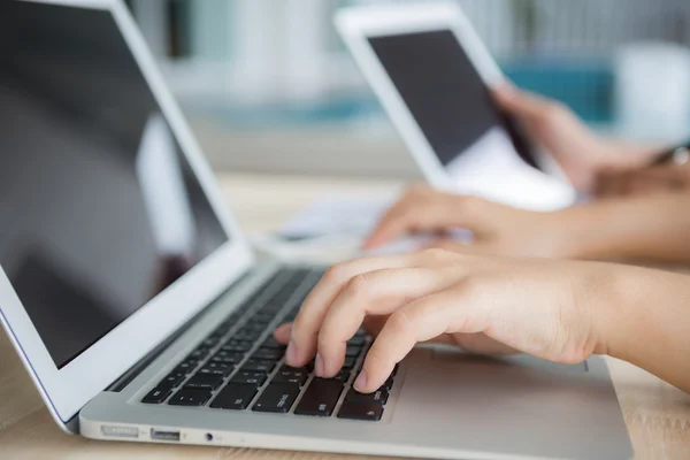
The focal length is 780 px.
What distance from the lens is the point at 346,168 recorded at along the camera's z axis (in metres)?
2.60

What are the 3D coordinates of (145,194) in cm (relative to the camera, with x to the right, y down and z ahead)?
(-19, -3, 73)

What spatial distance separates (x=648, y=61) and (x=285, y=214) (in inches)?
105

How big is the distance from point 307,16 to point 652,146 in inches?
100

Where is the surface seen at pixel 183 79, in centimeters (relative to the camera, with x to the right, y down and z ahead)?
(-91, -84, 436)

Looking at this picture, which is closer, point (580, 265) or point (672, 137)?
point (580, 265)

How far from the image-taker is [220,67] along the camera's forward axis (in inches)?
175

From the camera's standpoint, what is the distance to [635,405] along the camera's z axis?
527mm

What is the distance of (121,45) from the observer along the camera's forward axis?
0.82 metres

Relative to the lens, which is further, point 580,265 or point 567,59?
point 567,59

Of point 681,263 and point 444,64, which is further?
point 444,64

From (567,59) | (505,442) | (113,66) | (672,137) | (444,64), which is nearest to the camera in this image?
(505,442)

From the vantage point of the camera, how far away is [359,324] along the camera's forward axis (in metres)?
0.53

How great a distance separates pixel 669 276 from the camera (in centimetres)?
57

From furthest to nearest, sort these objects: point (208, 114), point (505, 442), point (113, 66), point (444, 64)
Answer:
point (208, 114), point (444, 64), point (113, 66), point (505, 442)

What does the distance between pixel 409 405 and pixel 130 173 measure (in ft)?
1.19

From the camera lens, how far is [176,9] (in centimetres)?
438

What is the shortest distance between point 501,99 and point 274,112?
2.92 meters

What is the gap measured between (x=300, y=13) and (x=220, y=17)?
28.8 inches

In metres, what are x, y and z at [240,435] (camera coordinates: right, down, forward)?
(-0.06, 0.12, 0.45)

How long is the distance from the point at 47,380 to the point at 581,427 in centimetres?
33

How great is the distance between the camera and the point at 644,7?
5406 mm

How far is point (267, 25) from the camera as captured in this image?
3.96m
